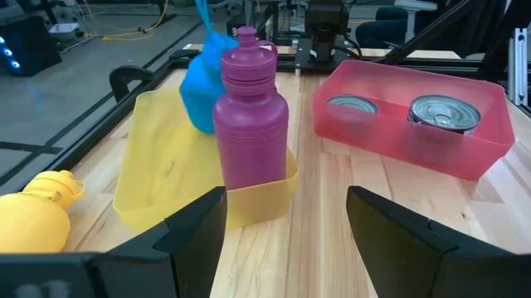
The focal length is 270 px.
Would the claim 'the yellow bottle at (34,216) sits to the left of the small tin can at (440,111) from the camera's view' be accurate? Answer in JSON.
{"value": "yes"}
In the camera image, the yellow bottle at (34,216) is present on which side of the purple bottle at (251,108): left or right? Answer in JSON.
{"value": "left"}
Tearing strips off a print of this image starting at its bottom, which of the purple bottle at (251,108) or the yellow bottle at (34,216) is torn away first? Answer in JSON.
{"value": "the yellow bottle"}
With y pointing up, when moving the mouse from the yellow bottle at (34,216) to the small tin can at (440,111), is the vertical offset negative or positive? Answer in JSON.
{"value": "positive"}
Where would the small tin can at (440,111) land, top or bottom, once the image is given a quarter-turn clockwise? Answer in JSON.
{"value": "bottom"}
